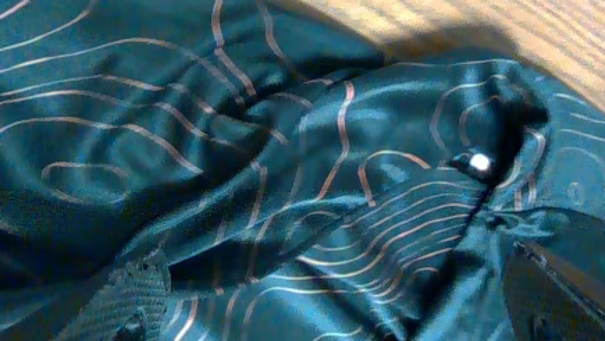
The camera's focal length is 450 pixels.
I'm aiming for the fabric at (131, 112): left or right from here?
left

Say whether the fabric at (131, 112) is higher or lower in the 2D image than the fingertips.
Higher

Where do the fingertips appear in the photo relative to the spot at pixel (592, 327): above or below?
Above

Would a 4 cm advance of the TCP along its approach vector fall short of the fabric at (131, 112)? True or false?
True

